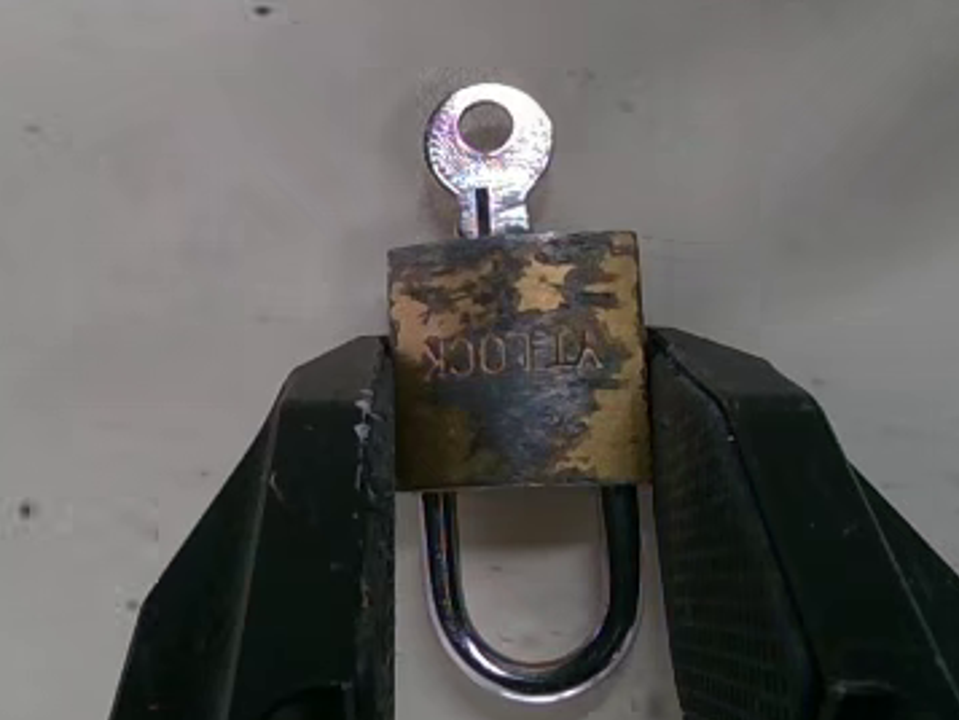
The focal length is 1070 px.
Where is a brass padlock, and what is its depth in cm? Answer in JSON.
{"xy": [514, 361], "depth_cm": 9.4}
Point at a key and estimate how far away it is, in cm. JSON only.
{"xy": [487, 154], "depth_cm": 10.6}
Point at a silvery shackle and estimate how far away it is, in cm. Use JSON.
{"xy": [530, 600], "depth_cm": 9.7}
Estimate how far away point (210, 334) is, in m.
0.107
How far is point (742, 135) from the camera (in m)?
0.104
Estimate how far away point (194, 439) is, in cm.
10.5
